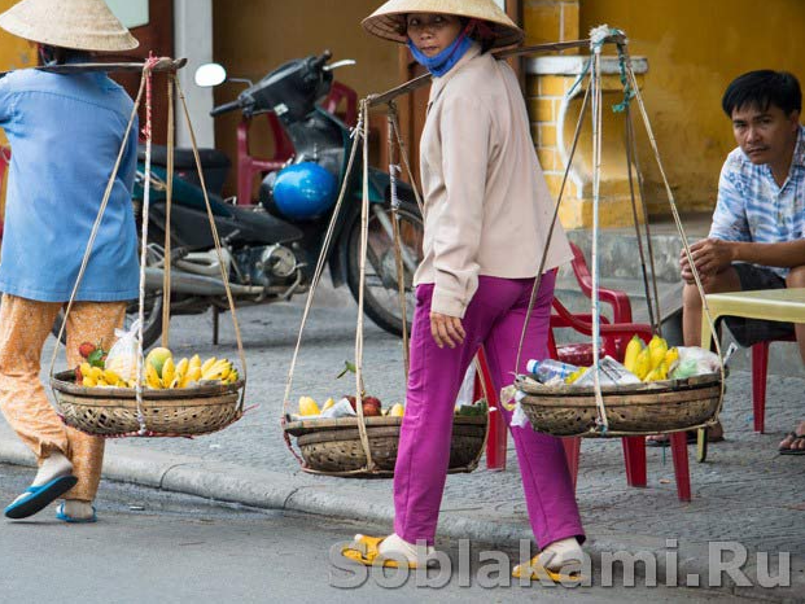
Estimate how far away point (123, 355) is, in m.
10.930
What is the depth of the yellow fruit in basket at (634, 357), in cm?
1014.8
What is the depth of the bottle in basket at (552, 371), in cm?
969.5
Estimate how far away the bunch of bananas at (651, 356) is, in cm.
998.4
